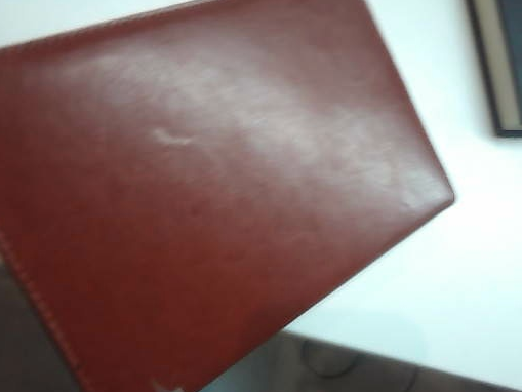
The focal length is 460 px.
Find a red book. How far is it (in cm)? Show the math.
Location: (187, 185)
Opposite edges: (119, 21), (296, 316)
Span in the image = sqrt((296 - 119)**2 + (316 - 21)**2) = 344 px
Actual span ~ 14.5 cm
Depth = focal length * actual span / span in the image = 460 * 14.5 / 344 = 19.4 cm
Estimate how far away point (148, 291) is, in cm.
17.9
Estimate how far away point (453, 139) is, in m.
0.31
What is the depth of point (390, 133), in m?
0.25
